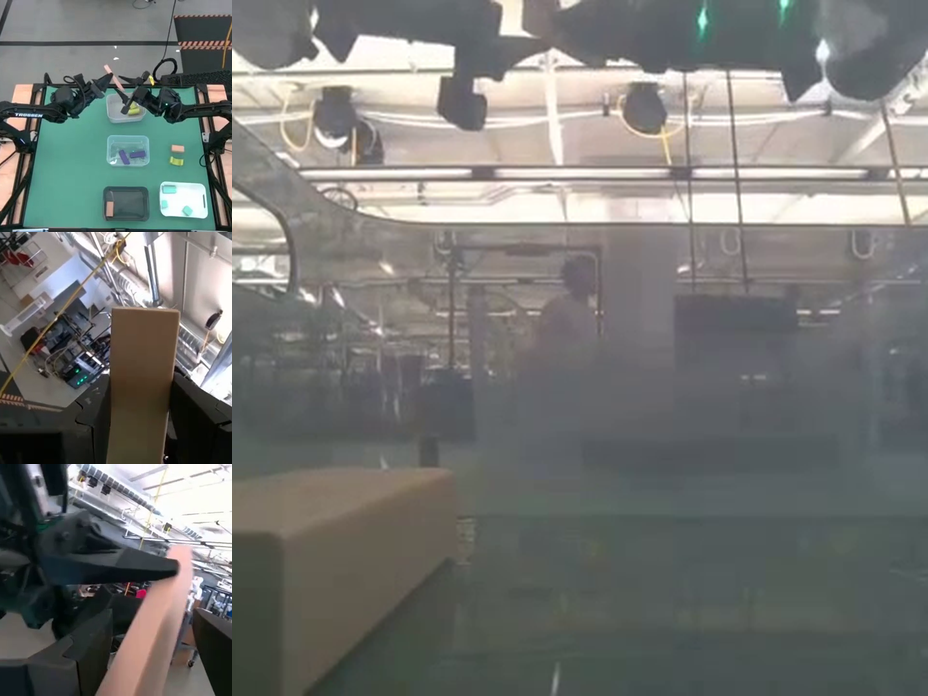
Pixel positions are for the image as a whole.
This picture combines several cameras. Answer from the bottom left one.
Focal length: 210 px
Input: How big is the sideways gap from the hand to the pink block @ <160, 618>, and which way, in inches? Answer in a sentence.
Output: Lining my fingers up with the pink block @ <160, 618> takes a sideways move of 0.1 inches to the right.
